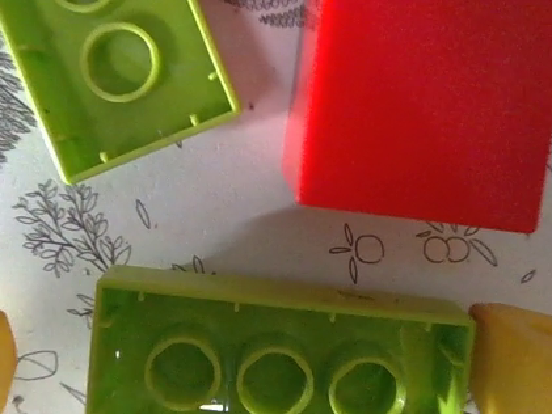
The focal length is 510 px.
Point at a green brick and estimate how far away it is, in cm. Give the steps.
Pixel: (211, 364)
Opposite edges: (90, 358), (465, 390)
Size in the image = √((465 − 90)² + (390 − 358)²) = 376 px
Real size ≈ 6.4 cm
Depth = focal length × real size ÷ size in the image = 510 × 6.4 ÷ 376 = 8.7 cm
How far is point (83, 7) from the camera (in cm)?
8.4
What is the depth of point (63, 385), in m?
0.101
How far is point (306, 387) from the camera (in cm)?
8.7
